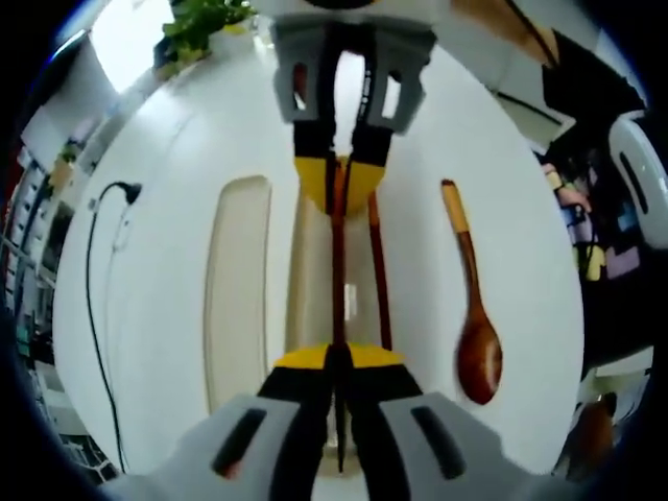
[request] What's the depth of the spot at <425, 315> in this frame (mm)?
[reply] 138
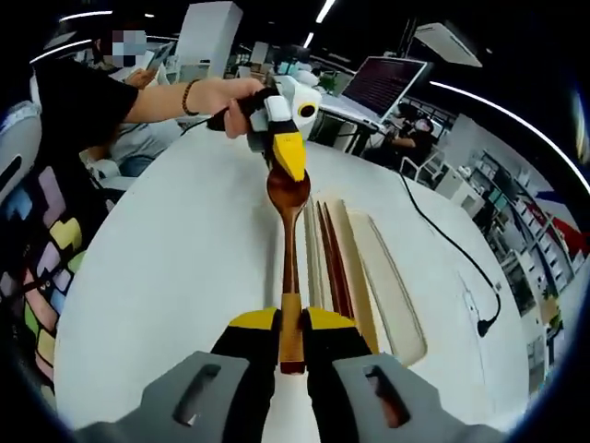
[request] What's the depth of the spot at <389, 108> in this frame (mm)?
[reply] 389
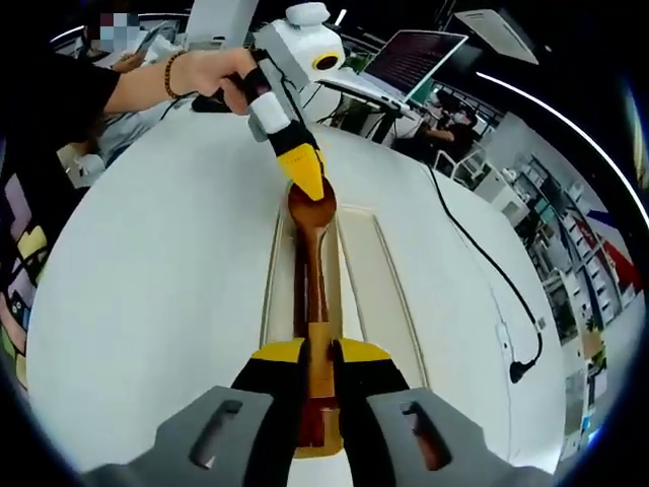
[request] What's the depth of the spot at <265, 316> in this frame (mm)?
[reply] 144
